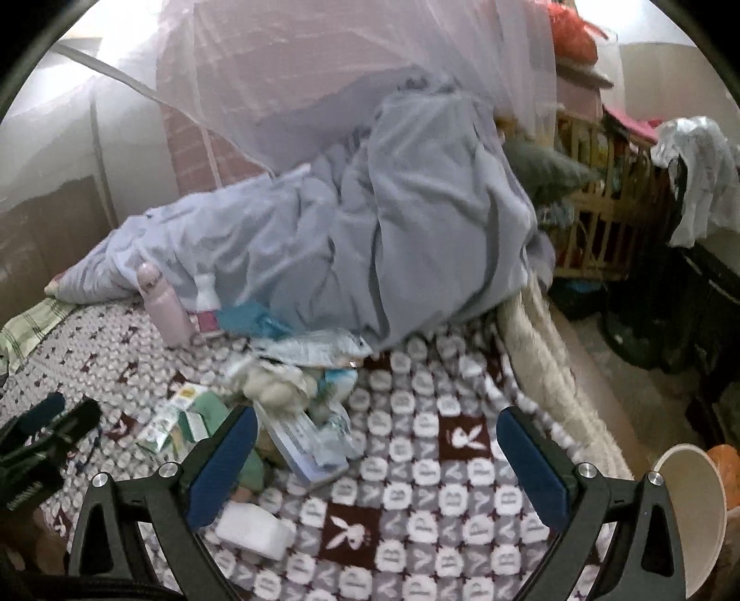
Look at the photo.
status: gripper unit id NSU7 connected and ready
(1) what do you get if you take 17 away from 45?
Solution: you get 28
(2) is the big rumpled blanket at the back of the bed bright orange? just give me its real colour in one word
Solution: grey
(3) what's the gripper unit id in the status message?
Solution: the gripper unit id is NSU7.
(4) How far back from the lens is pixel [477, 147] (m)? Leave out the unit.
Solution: 0.277
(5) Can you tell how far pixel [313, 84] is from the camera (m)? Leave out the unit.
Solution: 0.339
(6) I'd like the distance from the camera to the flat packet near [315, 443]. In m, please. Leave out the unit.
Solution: 0.230
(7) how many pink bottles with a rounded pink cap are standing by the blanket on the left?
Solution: there is one pink bottle like that.
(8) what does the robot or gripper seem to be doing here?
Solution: it looks like it's tidying or picking up the small items scattered on the bed.
